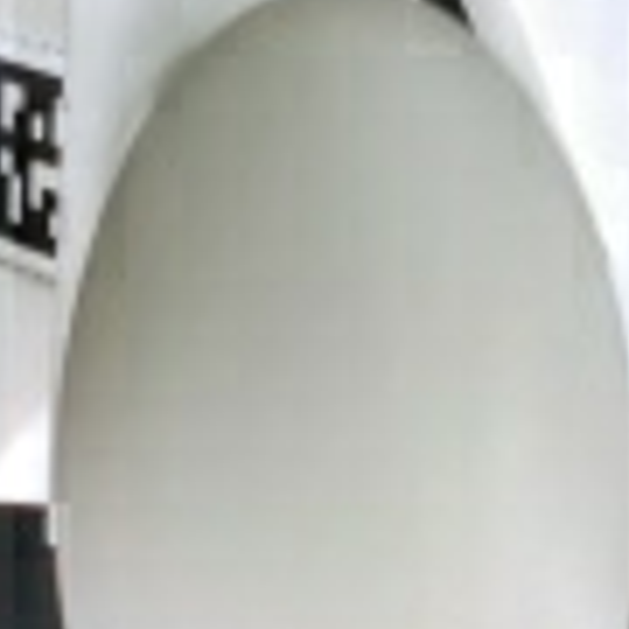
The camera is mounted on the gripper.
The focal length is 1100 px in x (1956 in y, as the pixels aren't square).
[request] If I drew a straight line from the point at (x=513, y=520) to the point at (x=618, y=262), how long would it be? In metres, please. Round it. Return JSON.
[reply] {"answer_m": 0.14}
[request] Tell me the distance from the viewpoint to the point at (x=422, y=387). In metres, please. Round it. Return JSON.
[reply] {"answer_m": 0.10}
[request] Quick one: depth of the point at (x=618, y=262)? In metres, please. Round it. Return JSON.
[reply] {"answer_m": 0.23}
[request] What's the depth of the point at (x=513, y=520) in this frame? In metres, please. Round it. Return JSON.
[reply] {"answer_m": 0.10}
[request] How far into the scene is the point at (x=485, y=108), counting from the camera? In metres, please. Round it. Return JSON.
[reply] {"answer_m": 0.11}
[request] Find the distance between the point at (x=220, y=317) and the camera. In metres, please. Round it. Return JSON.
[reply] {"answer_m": 0.10}
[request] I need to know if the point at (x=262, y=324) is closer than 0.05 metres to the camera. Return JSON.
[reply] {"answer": false}
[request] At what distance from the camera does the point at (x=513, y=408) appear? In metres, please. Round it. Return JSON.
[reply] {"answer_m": 0.10}
